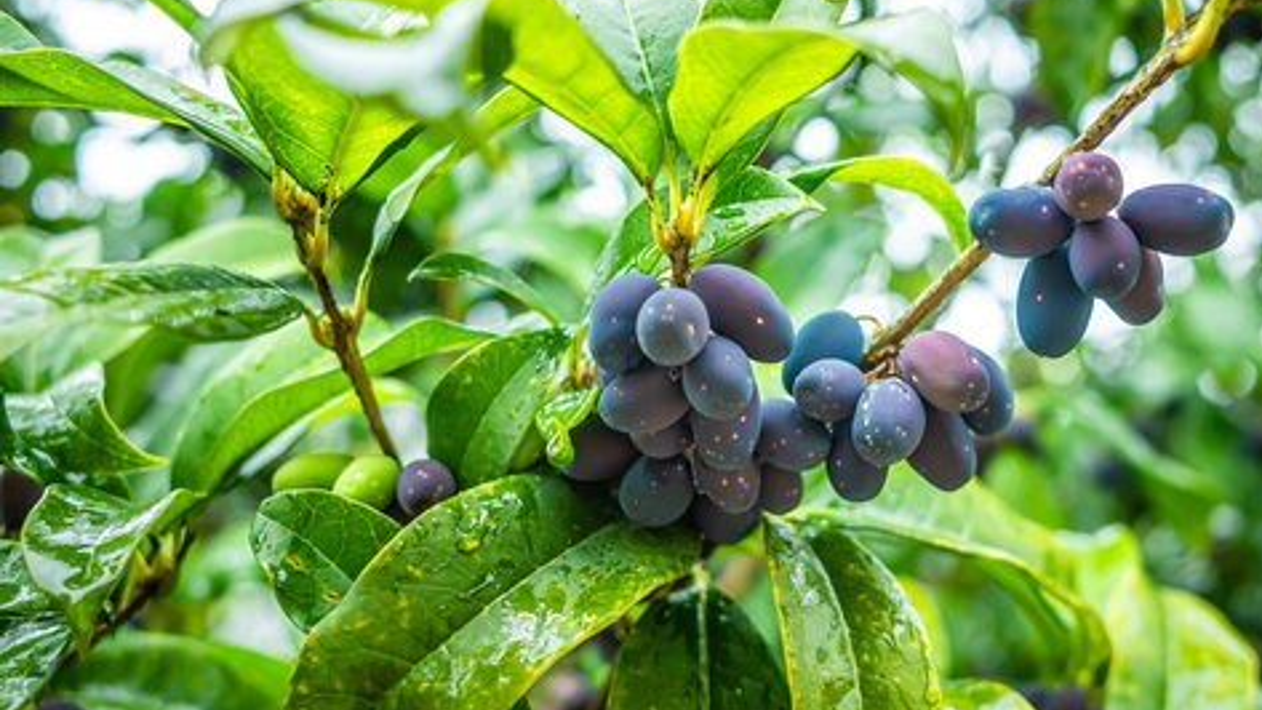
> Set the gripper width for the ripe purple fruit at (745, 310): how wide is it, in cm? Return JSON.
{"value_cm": 1.0}
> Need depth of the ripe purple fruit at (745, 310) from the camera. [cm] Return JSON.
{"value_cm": 20.0}
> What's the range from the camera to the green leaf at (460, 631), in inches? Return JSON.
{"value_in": 7.7}
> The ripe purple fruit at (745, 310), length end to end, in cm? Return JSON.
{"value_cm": 1.9}
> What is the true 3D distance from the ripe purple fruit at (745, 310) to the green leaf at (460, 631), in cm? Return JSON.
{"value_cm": 6.6}
